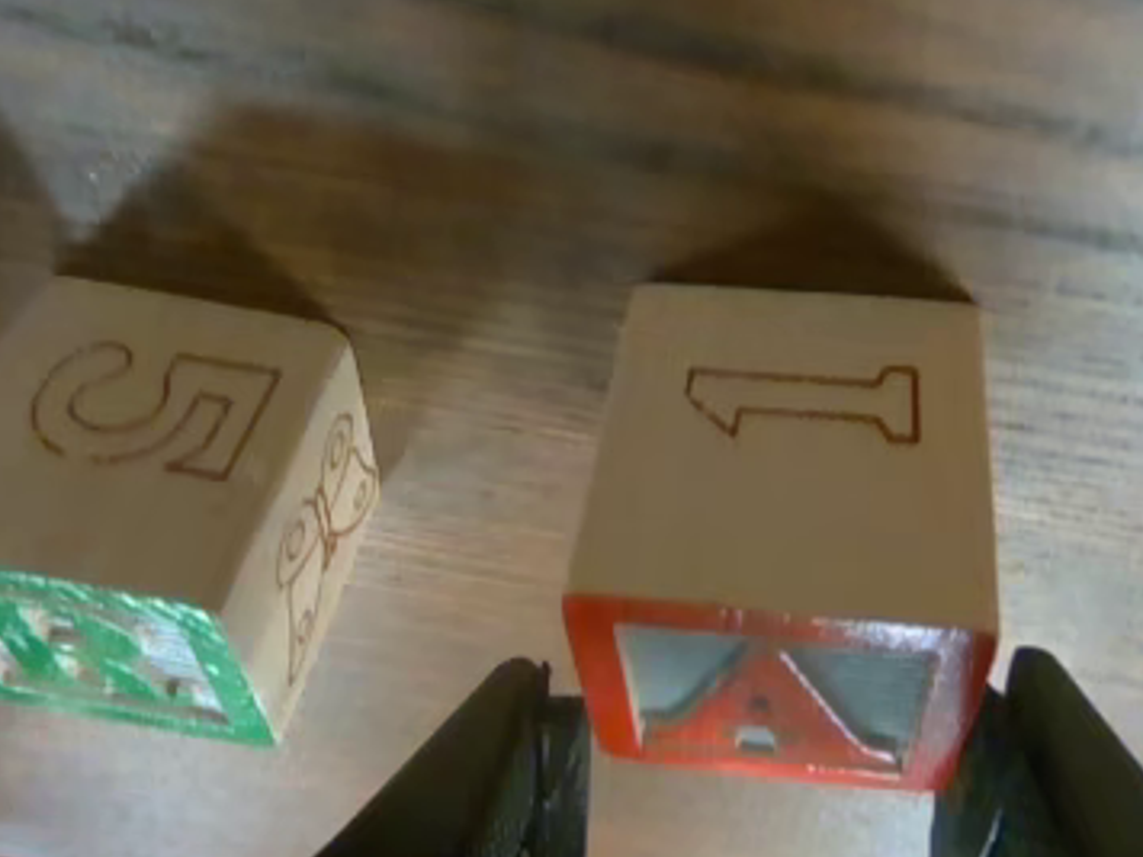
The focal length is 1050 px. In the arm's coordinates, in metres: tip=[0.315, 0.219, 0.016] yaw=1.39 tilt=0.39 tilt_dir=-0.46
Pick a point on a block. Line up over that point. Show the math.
Block: at (785, 617)
Going straight down, the gripper lands at: (705, 719)
Gap right in the picture ≈ 0.007 m
Gap up in the picture ≈ 0.025 m
Picture right, in the arm's axes = (cos(yaw), sin(yaw)) = (cos(1.39), sin(1.39)) = (0.180, 0.984)
Picture up, in the arm's axes = (-sin(yaw), cos(yaw)) = (-0.984, 0.180)
Move = gap right × picture right + gap up × picture up = 0.007 × (0.180, 0.984) + 0.025 × (-0.984, 0.180) = (-0.023, 0.011) m
Target = tip + move = (0.315, 0.219) + (-0.023, 0.011) = (0.292, 0.230) m
Distance to move = √((-0.023)² + 0.011²) = 0.025 m
Lined up to begin with (within 0.02 m)? 0.025 ≥ 0.02, so no
